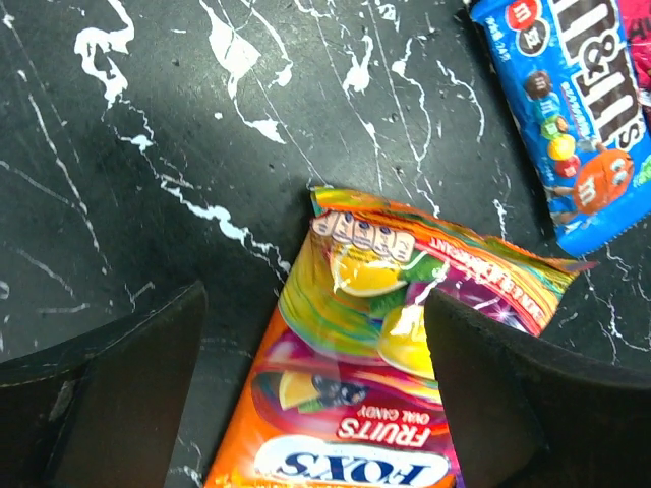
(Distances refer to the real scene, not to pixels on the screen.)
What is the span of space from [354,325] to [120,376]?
0.087 metres

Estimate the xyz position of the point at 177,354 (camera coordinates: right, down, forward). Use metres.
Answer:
(-0.042, 0.033, 0.120)

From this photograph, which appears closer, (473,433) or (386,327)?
(473,433)

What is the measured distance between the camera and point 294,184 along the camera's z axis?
15.9 centimetres

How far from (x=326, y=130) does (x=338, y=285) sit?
0.199ft

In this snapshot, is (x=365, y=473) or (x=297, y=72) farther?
(x=365, y=473)

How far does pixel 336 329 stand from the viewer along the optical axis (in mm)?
152

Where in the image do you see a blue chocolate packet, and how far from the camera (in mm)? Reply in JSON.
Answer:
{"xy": [575, 122], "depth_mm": 169}

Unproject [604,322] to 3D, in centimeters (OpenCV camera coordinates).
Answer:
(17.3, 4.6, 23.7)

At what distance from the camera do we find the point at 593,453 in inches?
2.34

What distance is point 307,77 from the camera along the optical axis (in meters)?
0.150

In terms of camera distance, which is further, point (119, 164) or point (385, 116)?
point (385, 116)

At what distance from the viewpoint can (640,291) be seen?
0.240 meters

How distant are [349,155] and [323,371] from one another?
8.7 centimetres

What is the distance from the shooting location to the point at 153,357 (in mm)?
103

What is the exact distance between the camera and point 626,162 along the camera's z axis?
7.13 inches

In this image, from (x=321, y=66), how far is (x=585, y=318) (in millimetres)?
207

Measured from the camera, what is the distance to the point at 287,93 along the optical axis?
14.9cm

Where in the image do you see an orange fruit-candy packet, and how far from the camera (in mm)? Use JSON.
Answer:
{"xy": [366, 398], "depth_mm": 165}
